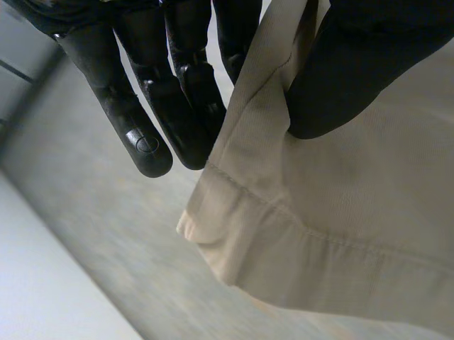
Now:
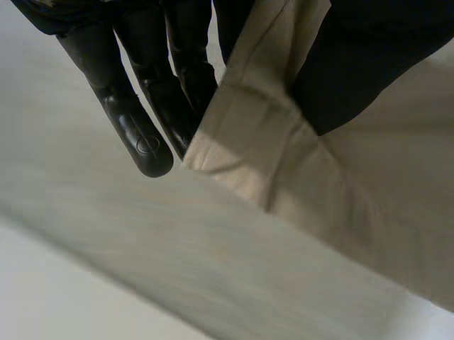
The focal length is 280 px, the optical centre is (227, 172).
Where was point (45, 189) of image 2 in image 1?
[136, 262]
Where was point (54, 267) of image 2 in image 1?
out of view
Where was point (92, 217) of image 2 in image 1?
[175, 302]
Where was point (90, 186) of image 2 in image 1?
[179, 266]
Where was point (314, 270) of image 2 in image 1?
out of view
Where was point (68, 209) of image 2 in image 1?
[153, 287]
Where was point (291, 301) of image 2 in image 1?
out of view
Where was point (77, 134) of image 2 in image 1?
[176, 210]
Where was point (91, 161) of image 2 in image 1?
[185, 240]
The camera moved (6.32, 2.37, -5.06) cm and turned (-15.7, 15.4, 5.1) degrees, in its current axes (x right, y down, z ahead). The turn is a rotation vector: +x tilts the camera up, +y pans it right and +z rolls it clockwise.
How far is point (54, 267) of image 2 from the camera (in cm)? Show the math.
Same point in image 1: out of view, so can't triangulate
Estimated depth: about 67.8 cm
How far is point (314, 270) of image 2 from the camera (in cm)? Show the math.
Same point in image 1: out of view, so can't triangulate
Estimated depth: about 60.3 cm
